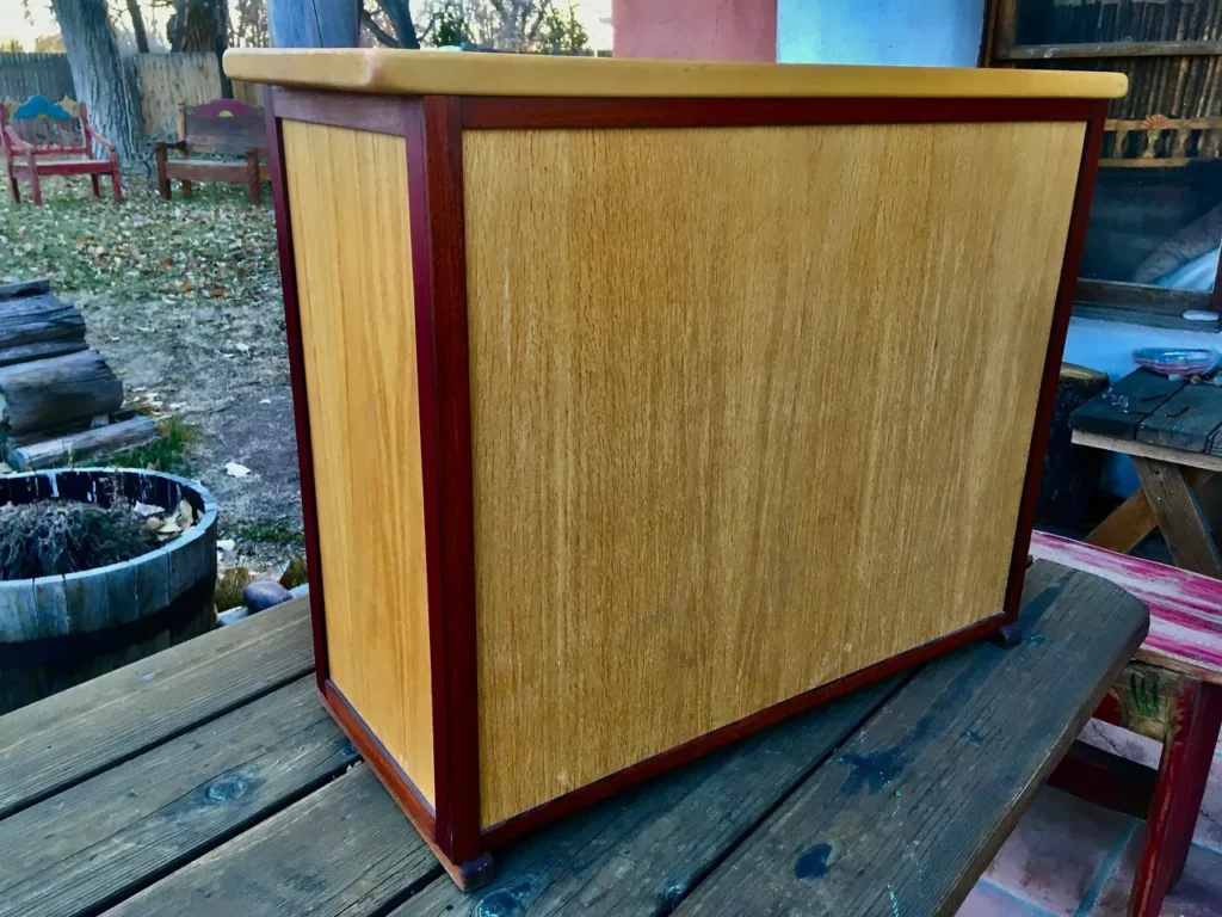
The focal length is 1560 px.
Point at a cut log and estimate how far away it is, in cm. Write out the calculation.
Pixel: (85, 445)
Edge pixels: (8, 462), (155, 428)
Span in pixels = sqrt((155 - 8)^2 + (462 - 428)^2) = 151 px
Actual span ≈ 40.0 cm
Depth = focal length * actual span / span in pixels = 1560 * 40.0 / 151 = 413.2 cm
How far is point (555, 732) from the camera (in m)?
2.475
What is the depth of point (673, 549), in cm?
250.3
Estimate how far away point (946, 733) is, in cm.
280.4
